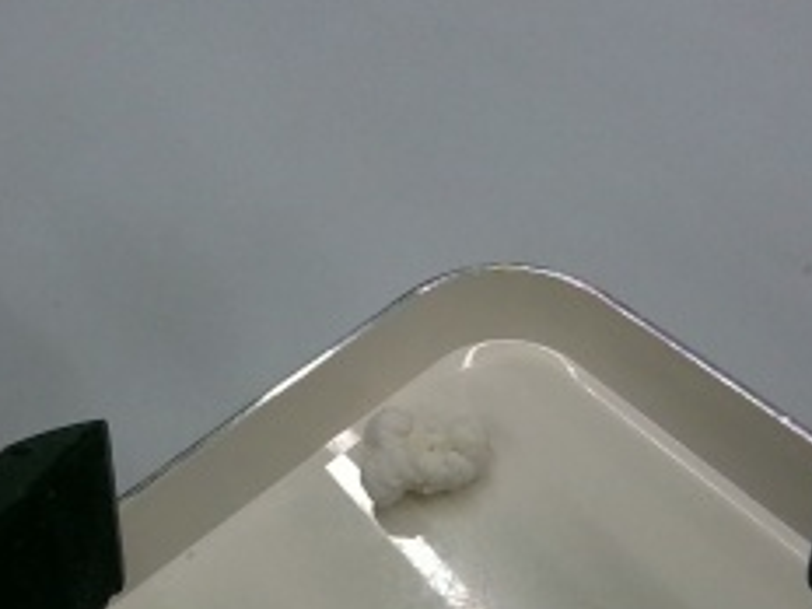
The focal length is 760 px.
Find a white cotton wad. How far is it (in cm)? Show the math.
Position in the image: (425, 456)
Endpoints: (362, 456), (488, 456)
Apparent size = 488 - 362 = 126 px
Actual size ≈ 2.5 cm
Depth = focal length * actual size / apparent size = 760 * 2.5 / 126 = 15.1 cm
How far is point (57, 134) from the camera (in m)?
0.26
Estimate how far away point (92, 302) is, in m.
0.21
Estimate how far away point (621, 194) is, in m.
0.20
